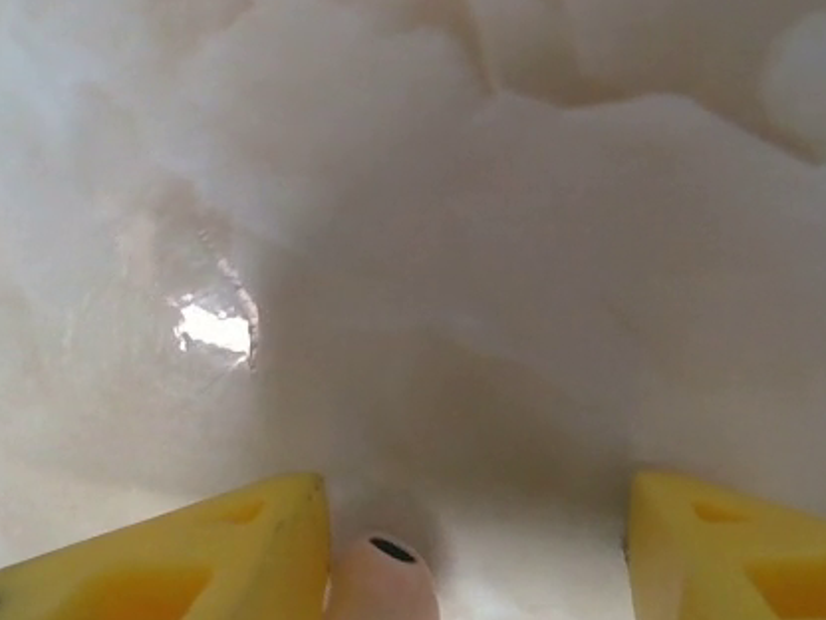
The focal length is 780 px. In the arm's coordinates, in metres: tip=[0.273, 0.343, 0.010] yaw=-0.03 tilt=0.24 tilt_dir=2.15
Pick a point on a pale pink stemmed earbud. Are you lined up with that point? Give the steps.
Pale pink stemmed earbud: at (376, 605)
Going straight down, the gripper lands at: (479, 502)
Error right in the picture ≈ -0.013 m
Error up in the picture ≈ -0.011 m
Picture right, in the arm's axes = (cos(yaw), sin(yaw)) = (cos(-0.03), sin(-0.03)) = (1.000, -0.030)
Picture up, in the arm's axes = (-sin(yaw), cos(yaw)) = (0.030, 1.000)
Move = error right × picture right + error up × picture up = -0.013 × (1.000, -0.030) + (-0.011) × (0.030, 1.000) = (-0.013, -0.011) m
Goal = tip + move = (0.273, 0.343) + (-0.013, -0.011) = (0.260, 0.332) m
Length of the move = √((-0.013)² + (-0.011)²) = 0.017 m
Lined up (within 0.02 m)? 0.017 < 0.02, so yes
